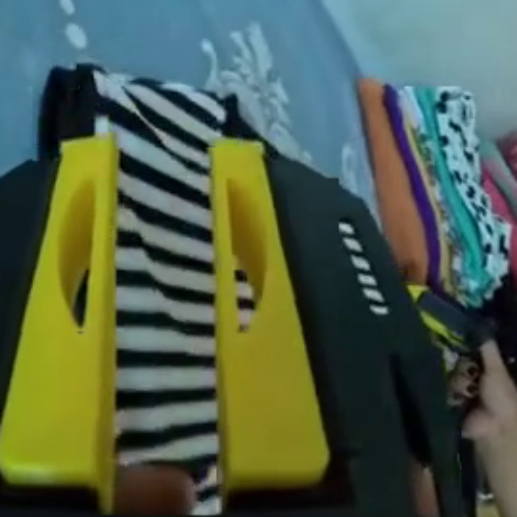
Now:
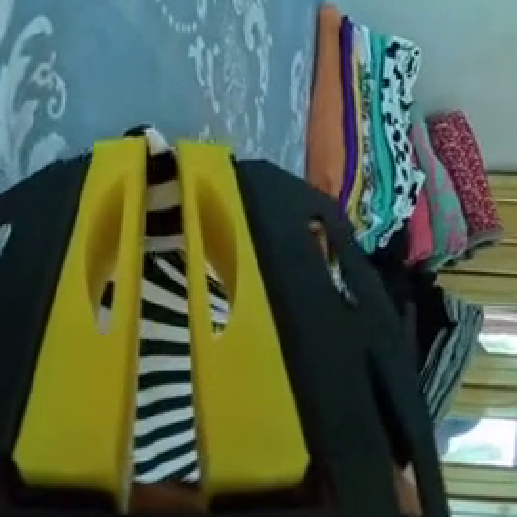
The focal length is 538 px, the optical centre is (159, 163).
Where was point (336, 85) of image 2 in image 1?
[395, 157]
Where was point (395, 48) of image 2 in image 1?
[445, 100]
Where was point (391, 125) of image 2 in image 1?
[462, 182]
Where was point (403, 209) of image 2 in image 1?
[497, 267]
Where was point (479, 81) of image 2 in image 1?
out of view
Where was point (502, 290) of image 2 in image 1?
out of view
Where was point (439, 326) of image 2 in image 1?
out of view
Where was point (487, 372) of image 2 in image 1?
out of view
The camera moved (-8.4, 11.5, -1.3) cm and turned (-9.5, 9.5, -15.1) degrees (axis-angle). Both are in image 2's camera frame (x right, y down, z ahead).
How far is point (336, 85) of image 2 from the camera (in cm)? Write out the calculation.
Same point in image 1: (395, 157)
Lens distortion: too large to triangulate
Estimated depth ≈ 150.4 cm
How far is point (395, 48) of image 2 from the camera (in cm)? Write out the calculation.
Same point in image 1: (445, 100)
Lens distortion: too large to triangulate
Estimated depth ≈ 151.7 cm
